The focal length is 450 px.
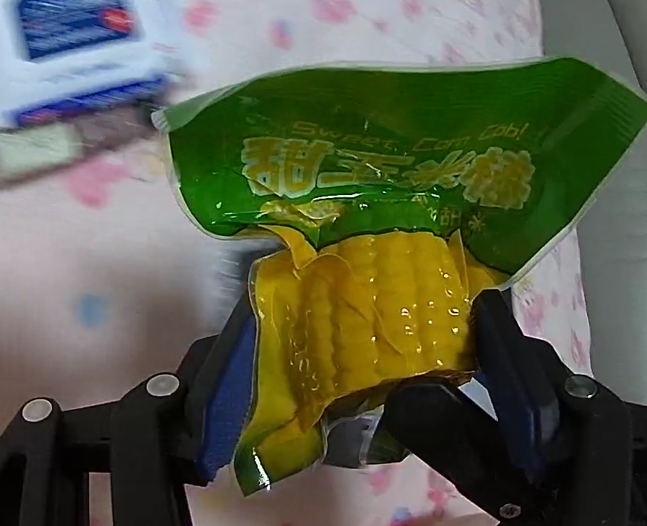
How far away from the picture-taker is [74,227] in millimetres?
212

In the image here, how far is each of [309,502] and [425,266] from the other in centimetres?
30.1

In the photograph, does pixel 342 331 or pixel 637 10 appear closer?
pixel 342 331

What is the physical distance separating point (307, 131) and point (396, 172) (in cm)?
2.7

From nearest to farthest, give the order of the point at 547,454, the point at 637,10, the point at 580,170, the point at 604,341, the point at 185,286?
1. the point at 547,454
2. the point at 580,170
3. the point at 185,286
4. the point at 604,341
5. the point at 637,10

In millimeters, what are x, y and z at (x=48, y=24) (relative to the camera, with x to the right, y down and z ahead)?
(-151, -116, 180)

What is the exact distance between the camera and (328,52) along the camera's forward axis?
414mm

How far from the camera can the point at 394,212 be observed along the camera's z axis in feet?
0.403

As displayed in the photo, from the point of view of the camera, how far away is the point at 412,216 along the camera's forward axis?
12.2 centimetres

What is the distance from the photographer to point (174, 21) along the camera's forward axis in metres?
0.262

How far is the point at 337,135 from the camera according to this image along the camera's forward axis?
0.112 metres

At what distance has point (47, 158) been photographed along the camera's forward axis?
0.195 metres

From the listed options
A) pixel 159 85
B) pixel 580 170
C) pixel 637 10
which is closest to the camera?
pixel 580 170

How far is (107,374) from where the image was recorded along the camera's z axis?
220mm

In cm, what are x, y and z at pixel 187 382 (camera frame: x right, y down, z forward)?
(-2.7, 2.4, 8.4)

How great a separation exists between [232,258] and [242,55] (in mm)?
153

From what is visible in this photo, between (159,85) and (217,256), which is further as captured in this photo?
(217,256)

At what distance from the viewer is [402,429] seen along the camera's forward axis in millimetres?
99

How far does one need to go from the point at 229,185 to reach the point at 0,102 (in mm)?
147

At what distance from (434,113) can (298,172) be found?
0.040 metres

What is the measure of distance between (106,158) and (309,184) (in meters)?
0.162

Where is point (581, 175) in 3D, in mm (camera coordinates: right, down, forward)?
(67, -21, 101)

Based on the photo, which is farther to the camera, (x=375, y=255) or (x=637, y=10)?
(x=637, y=10)
